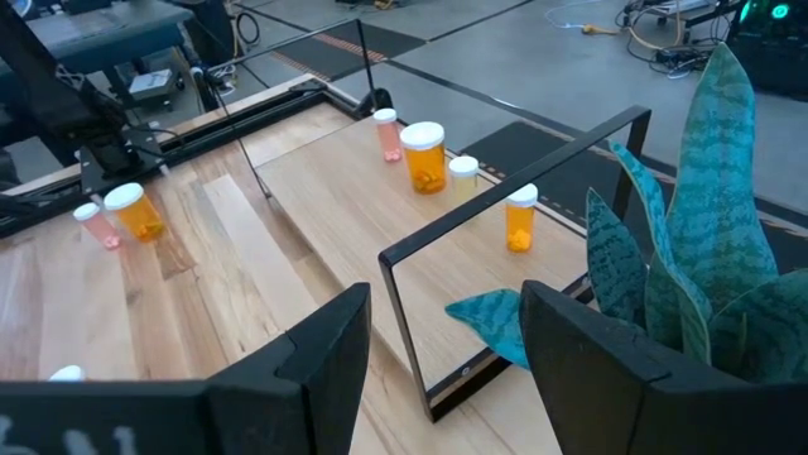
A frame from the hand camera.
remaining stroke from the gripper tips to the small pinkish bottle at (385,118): 0.40 meters
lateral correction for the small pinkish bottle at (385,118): left
